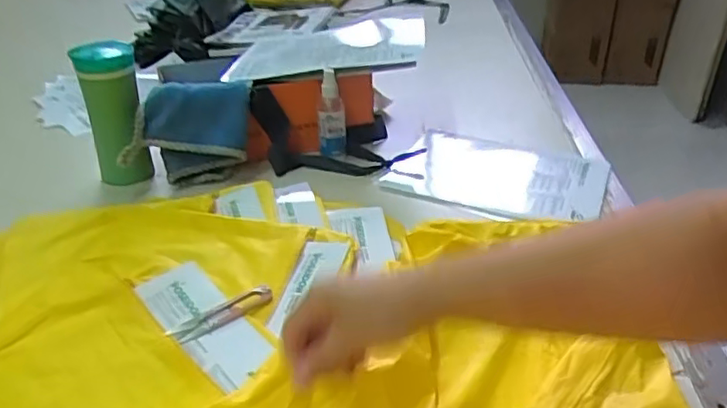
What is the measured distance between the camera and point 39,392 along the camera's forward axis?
0.52 metres

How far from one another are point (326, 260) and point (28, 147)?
935mm

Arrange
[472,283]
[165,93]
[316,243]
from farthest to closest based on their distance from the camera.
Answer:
[165,93], [316,243], [472,283]

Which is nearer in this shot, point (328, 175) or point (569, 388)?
point (569, 388)

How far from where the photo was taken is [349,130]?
92.4 centimetres

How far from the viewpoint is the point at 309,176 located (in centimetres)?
85.4

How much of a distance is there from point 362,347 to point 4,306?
1.316ft

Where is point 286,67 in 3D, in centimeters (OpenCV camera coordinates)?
(-11.5, -20.4, 92.4)

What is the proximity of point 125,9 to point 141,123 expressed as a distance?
865 mm

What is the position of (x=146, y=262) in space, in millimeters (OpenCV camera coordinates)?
(-233, 63, 663)

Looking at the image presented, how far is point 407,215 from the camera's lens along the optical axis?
846 mm

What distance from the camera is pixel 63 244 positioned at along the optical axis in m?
0.69

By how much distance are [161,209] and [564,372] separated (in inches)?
19.20

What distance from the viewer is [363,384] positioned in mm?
503

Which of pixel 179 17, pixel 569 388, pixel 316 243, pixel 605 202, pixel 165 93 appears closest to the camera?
pixel 569 388

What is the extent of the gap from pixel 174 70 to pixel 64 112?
27.8 centimetres

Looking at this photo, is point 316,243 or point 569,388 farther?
point 316,243

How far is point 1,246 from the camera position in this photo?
700 millimetres

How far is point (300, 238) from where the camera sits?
0.67m

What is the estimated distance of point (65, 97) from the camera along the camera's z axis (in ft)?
3.56

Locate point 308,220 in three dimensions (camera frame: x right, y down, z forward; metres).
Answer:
(-0.078, 0.023, 0.866)

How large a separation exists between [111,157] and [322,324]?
0.53 m

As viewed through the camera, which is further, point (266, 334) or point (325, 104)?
point (325, 104)
